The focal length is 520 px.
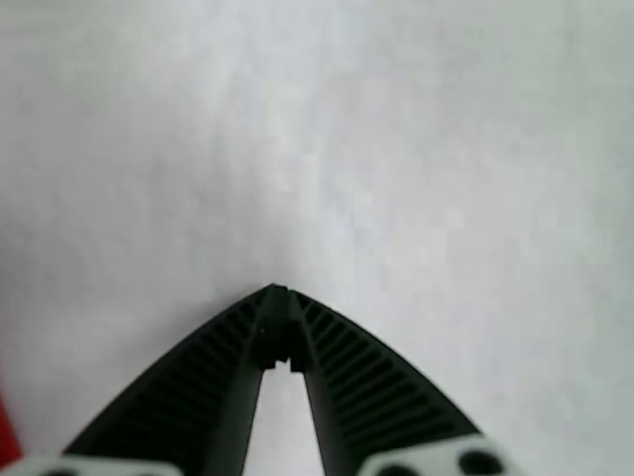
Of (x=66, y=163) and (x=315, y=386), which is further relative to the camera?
(x=66, y=163)

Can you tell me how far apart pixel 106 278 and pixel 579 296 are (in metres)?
0.119

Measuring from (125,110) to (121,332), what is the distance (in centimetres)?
5.8

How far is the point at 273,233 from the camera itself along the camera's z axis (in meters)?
0.131

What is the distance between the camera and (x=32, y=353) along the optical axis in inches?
5.63

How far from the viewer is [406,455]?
0.255 feet

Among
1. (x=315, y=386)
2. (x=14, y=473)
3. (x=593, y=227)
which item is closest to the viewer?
(x=14, y=473)

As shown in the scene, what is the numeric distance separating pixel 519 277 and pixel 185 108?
3.59 inches

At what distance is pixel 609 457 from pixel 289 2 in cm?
13.7

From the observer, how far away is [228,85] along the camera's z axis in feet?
0.409

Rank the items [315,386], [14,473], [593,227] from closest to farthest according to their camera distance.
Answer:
1. [14,473]
2. [315,386]
3. [593,227]

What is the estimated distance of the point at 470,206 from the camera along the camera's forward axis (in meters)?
0.125

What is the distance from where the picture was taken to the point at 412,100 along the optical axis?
0.121 meters

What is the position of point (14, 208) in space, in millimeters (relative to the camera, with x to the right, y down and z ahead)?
(-78, -8, 135)

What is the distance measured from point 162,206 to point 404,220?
0.199ft

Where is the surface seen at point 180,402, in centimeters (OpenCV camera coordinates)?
(-2.4, 2.8, 9.0)

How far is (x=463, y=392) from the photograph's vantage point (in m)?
0.133

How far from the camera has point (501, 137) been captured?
0.397 ft

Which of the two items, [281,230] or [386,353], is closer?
[386,353]

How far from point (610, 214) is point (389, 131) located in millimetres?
55

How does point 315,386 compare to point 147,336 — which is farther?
point 147,336

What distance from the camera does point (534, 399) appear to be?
0.132m

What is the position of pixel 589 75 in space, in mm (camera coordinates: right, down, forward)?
(62, -37, 117)
